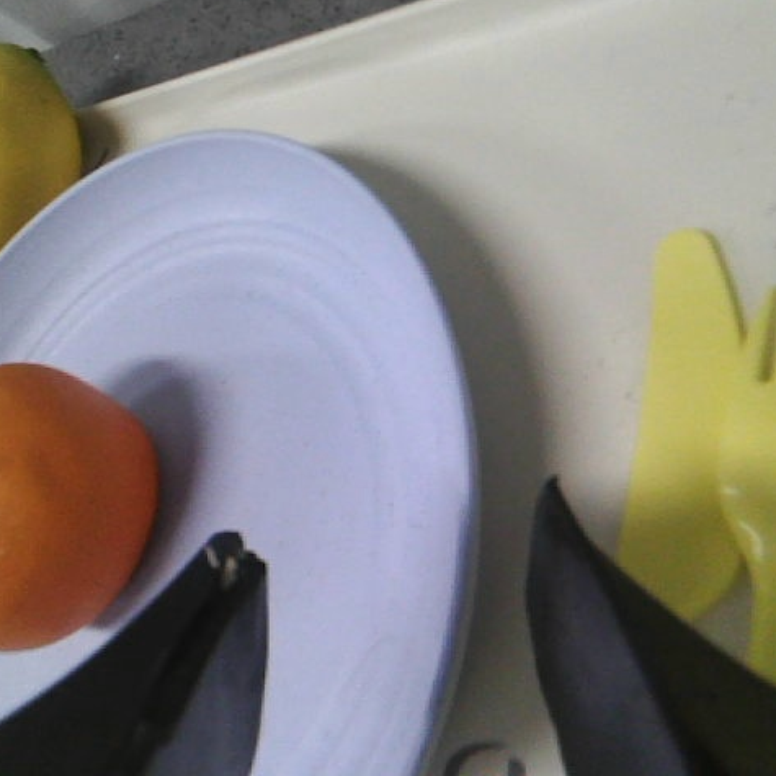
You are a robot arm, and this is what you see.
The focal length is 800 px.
Side of the tray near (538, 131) with respect to the end effector: left or right?
Right.
What left-right shift would put the TCP in line with the plate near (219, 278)? A rough figure will do.
Left: 2 inches.
Tell me the sideways offset of the orange near (8, 515) relative to the end effector. A rough figure will do.
Left: 3 inches.
